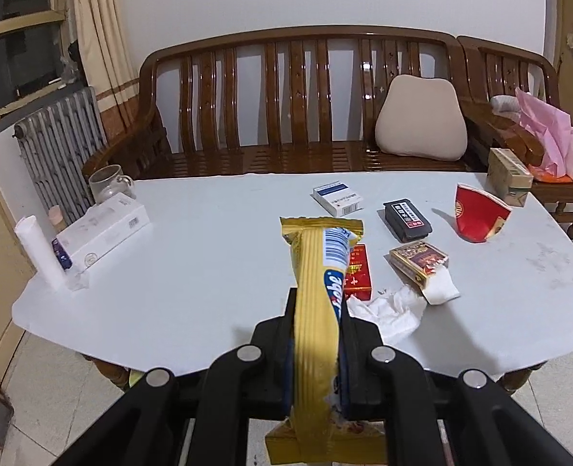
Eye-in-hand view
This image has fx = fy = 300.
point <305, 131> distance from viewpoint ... 1373 mm
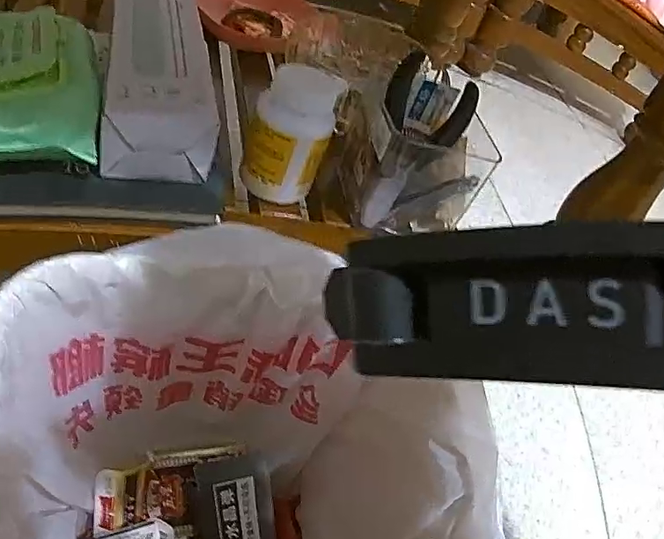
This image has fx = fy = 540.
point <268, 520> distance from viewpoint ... 329 mm
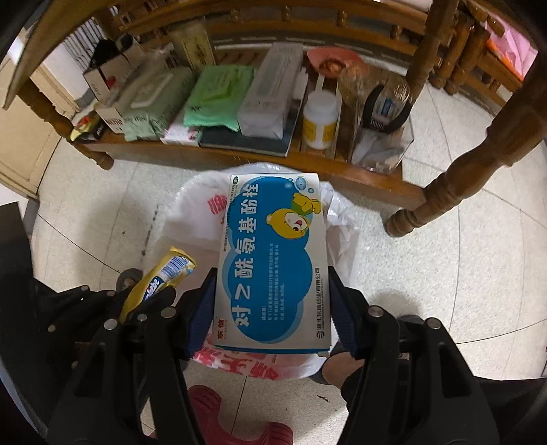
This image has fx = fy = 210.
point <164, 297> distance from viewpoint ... 141 mm
